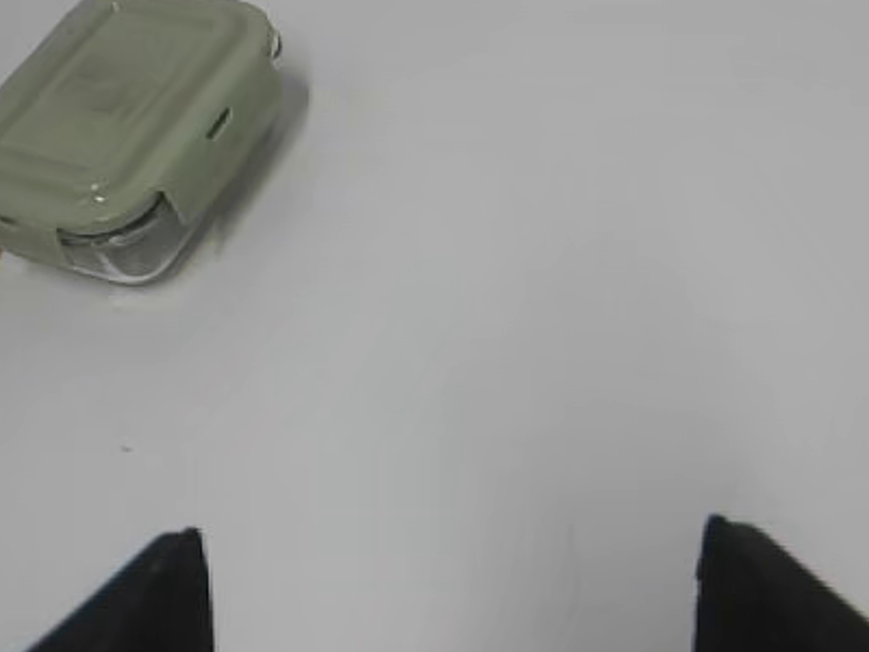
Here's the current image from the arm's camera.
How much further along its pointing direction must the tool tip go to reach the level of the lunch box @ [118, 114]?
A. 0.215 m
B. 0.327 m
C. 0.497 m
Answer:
B
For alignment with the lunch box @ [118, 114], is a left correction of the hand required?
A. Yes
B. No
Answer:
A
